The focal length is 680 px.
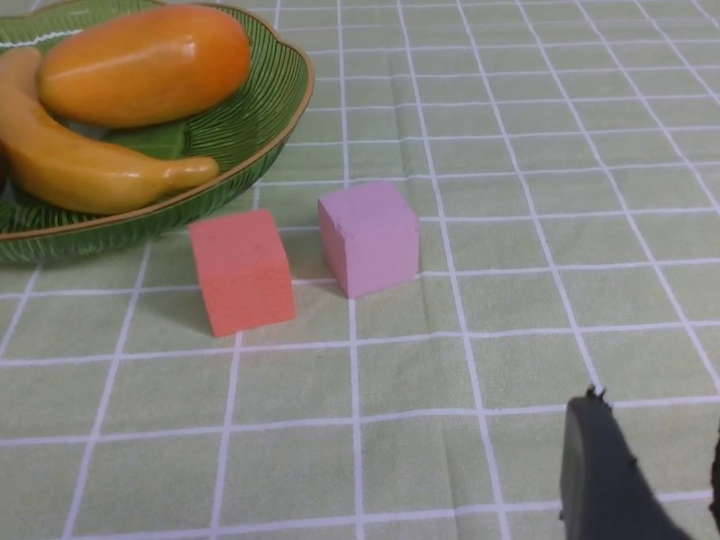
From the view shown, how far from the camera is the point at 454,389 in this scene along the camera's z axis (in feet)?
0.877

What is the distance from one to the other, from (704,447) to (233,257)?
0.194m

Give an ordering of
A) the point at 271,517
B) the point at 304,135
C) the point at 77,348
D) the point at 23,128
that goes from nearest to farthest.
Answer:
the point at 271,517, the point at 77,348, the point at 23,128, the point at 304,135

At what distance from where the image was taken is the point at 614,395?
0.263 metres

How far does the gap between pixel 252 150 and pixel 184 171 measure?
0.168 ft

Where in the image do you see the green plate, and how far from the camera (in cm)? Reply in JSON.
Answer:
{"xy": [235, 127], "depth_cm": 40.1}

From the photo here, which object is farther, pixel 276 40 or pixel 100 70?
pixel 276 40

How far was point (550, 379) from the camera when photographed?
0.887 feet

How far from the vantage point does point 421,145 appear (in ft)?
1.309

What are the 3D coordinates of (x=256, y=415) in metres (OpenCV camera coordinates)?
(-0.039, 0.056, 0.263)

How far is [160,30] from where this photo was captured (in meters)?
0.359

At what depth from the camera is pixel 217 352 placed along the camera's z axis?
0.286 metres

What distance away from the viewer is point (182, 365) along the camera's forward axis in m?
0.282

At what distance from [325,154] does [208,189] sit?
0.101 m

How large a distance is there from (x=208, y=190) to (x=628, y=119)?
0.260 m

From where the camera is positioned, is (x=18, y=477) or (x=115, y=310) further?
(x=115, y=310)

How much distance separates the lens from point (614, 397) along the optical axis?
26.2 cm

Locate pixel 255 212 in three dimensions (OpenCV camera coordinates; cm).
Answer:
(-4.5, -2.5, 29.8)
